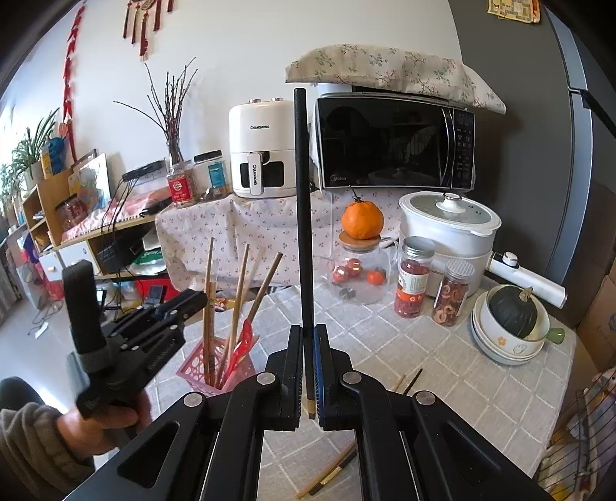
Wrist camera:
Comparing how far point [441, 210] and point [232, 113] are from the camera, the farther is point [232, 113].
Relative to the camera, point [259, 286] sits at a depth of seven hundred eighty-nine millimetres.
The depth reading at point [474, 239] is three hundred fifty millimetres.
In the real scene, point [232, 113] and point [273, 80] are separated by two hundred ninety-one millimetres, point to point.
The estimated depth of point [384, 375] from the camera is three hundred thirty-two millimetres.
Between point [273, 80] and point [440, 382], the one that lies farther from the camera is point [273, 80].
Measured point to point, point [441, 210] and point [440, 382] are three hundred thirty-three millimetres apart.
